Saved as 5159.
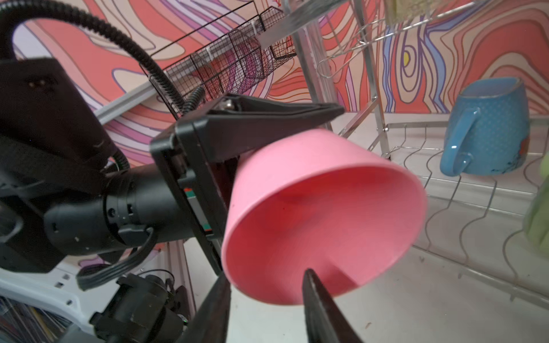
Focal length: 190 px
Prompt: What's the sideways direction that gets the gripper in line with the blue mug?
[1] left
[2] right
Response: 2

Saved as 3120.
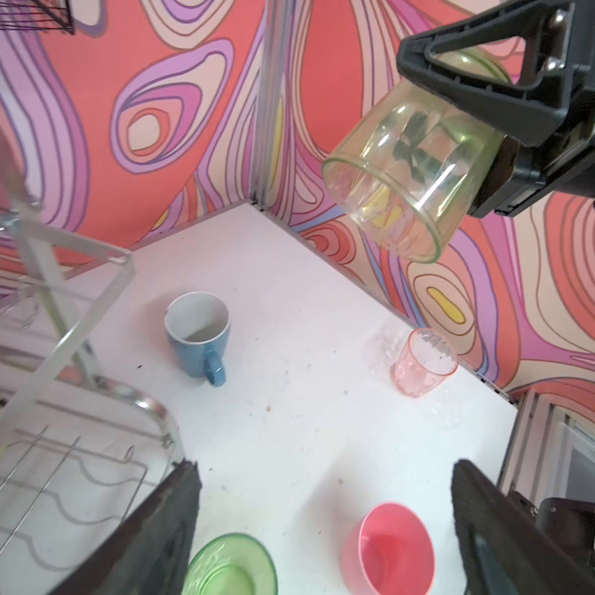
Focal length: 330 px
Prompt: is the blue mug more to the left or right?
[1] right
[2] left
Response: 2

